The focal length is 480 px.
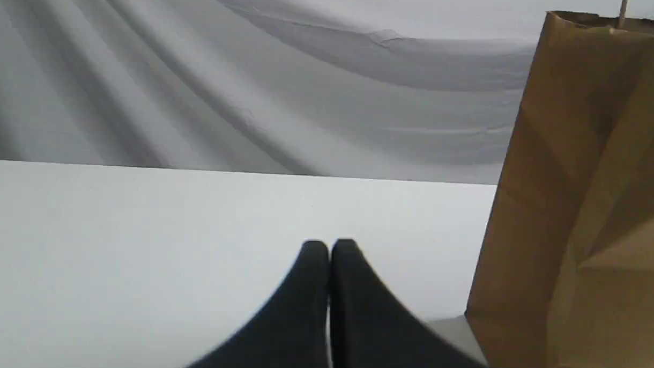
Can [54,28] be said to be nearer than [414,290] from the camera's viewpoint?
No

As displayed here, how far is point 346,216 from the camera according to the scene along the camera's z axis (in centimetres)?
62.4

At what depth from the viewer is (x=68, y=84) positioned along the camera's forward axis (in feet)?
3.618

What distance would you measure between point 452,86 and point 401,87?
0.417 ft

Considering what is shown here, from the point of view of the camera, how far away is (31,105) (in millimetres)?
1106

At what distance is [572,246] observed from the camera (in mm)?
310

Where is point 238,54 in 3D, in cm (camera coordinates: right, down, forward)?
(-20.7, -30.1, 111.5)

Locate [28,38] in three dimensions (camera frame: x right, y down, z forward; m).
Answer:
(-0.648, -0.314, 1.037)

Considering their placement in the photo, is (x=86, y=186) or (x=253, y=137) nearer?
(x=86, y=186)

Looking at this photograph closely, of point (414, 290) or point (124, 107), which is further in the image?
point (124, 107)

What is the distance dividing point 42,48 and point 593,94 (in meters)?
1.111

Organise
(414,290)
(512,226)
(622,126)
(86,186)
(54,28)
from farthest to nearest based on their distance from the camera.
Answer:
(54,28) → (86,186) → (414,290) → (512,226) → (622,126)

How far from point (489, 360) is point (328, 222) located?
0.842 feet

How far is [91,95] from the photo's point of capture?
1.125 meters

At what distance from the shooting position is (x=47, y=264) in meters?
0.491

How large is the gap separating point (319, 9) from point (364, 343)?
1.072m

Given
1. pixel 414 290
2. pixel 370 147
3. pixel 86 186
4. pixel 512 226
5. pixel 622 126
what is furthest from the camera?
pixel 370 147

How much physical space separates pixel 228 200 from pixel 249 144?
0.617 m

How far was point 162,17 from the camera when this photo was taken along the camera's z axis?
1.055 metres

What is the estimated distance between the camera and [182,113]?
1.174 metres

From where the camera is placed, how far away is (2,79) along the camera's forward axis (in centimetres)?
106.3

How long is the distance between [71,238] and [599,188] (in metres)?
0.507

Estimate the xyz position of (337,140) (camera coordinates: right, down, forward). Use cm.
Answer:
(2.7, -11.3, 125.8)
